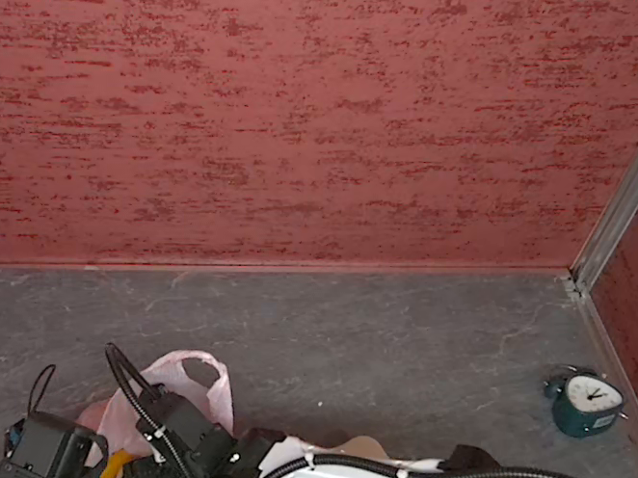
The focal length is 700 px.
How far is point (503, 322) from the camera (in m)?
1.173
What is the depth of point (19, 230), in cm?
121.4
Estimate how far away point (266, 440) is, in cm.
68.7
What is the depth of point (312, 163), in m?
1.094
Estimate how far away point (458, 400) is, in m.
1.076
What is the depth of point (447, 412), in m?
1.061
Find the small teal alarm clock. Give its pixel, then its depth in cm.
(586, 403), 101.7 cm
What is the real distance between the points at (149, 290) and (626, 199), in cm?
80.0
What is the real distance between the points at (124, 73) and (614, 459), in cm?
89.5
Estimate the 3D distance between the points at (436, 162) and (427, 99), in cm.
12.0
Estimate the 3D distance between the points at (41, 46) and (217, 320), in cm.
49.1
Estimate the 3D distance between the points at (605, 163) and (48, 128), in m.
0.871
